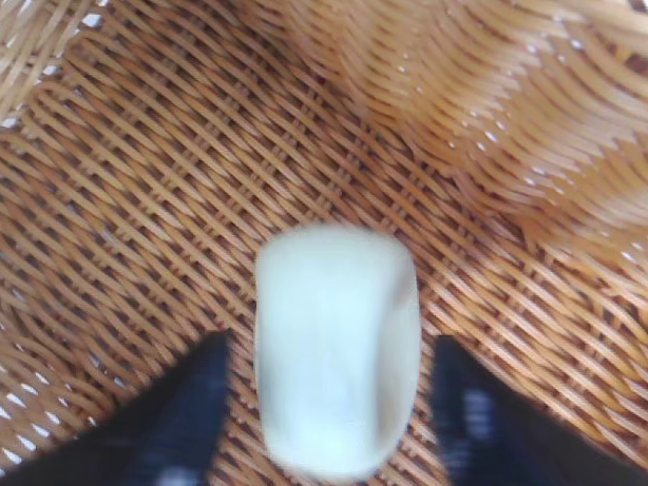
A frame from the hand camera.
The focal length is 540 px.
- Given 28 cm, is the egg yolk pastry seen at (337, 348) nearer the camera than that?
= Yep
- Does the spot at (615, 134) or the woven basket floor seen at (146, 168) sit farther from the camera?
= woven basket floor seen at (146, 168)
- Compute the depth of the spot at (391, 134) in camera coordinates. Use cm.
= 16.2
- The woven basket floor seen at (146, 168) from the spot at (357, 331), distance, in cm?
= 8.9
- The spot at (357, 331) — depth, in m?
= 0.116
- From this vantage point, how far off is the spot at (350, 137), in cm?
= 16.4
